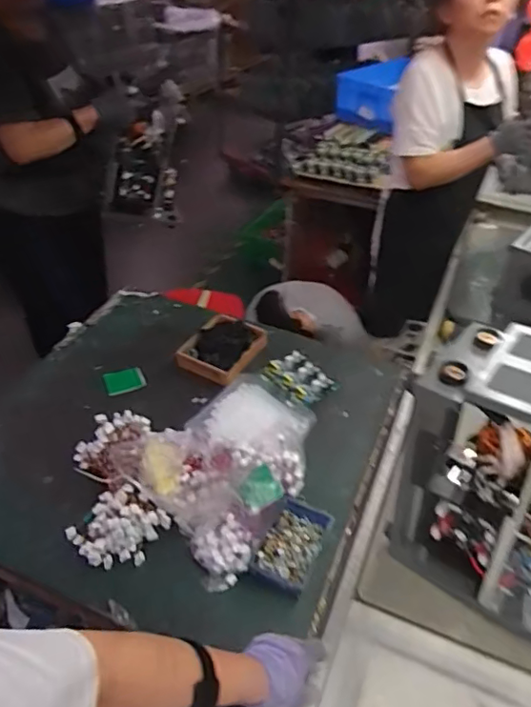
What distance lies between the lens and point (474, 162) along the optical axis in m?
1.451

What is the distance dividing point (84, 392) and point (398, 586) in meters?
0.745

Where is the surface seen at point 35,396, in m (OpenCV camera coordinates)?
(-0.496, 0.094, 1.179)

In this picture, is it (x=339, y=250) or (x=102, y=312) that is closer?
(x=102, y=312)

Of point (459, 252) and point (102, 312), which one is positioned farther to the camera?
point (459, 252)

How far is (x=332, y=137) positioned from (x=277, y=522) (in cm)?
210.5

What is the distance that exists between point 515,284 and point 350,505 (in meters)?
0.808

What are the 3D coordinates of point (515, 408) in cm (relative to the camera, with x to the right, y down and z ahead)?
(28.1, 6.2, 60.9)

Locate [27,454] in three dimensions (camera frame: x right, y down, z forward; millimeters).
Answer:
(-459, 194, 1049)

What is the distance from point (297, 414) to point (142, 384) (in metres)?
0.355

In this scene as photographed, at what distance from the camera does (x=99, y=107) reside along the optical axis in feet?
4.950

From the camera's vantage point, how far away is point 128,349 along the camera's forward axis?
1.292m

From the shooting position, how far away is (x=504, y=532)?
71.6cm

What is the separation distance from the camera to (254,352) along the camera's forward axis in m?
1.246

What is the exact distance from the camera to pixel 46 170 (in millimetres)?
1606

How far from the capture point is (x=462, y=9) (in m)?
1.333

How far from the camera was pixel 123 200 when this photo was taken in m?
1.763

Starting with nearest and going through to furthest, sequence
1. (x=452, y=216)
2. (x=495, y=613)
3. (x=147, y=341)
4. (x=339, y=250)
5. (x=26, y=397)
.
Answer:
(x=495, y=613) → (x=26, y=397) → (x=147, y=341) → (x=452, y=216) → (x=339, y=250)

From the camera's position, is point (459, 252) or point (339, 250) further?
point (339, 250)

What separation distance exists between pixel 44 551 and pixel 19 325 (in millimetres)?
1359

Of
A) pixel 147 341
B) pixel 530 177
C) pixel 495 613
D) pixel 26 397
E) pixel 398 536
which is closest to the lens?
pixel 495 613

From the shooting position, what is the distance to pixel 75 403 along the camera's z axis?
1154 mm

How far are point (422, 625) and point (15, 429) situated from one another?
0.830 meters
